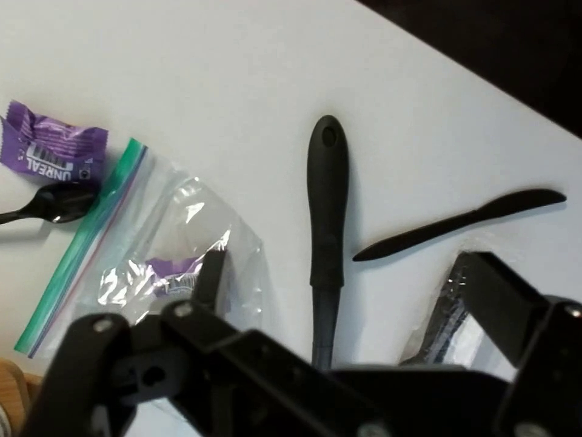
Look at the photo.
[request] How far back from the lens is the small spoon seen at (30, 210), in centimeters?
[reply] Estimated at 30.5 centimeters.
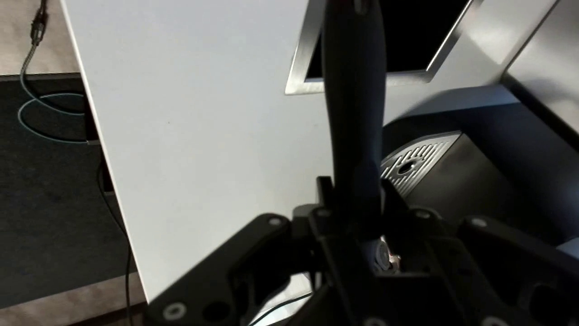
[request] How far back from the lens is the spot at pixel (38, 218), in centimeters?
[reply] Estimated at 143.2 centimeters.
